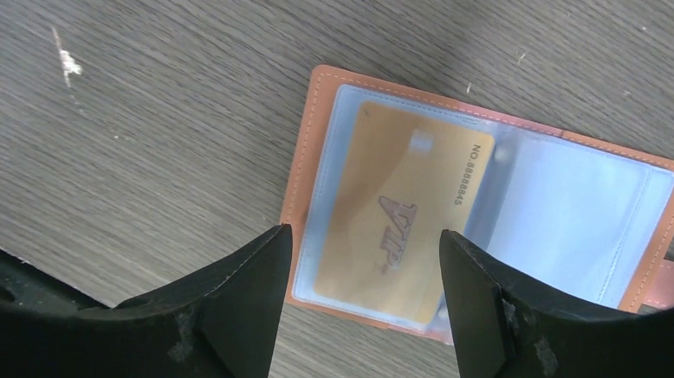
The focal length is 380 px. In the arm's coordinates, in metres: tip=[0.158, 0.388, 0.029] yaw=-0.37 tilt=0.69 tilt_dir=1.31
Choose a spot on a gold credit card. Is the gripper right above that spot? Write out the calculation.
Gold credit card: at (417, 156)
Going straight down, the gripper lands at: (363, 232)
Error right in the image: about 0.021 m
Error up in the image: about 0.033 m
Image right, in the arm's axes = (cos(yaw), sin(yaw)) = (cos(-0.37), sin(-0.37)) = (0.932, -0.362)
Image up, in the arm's axes = (-sin(yaw), cos(yaw)) = (0.362, 0.932)
Move = error right * image right + error up * image up = 0.021 * (0.932, -0.362) + 0.033 * (0.362, 0.932) = (0.032, 0.023) m
Goal = tip + move = (0.158, 0.388) + (0.032, 0.023) = (0.190, 0.411) m
Distance to move = sqrt(0.032^2 + 0.023^2) = 0.039 m
Lined up (within 0.02 m)? 0.039 >= 0.02, so no
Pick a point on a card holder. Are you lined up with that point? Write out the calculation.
Card holder: at (573, 215)
Going straight down, the gripper lands at: (363, 232)
Error right in the image: about 0.084 m
Error up in the image: about 0.009 m
Image right, in the arm's axes = (cos(yaw), sin(yaw)) = (cos(-0.37), sin(-0.37)) = (0.932, -0.362)
Image up, in the arm's axes = (-sin(yaw), cos(yaw)) = (0.362, 0.932)
Move = error right * image right + error up * image up = 0.084 * (0.932, -0.362) + 0.009 * (0.362, 0.932) = (0.082, -0.022) m
Goal = tip + move = (0.158, 0.388) + (0.082, -0.022) = (0.240, 0.366) m
Distance to move = sqrt(0.082^2 + (-0.022)^2) = 0.085 m
Lined up (within 0.02 m)? 0.085 >= 0.02, so no
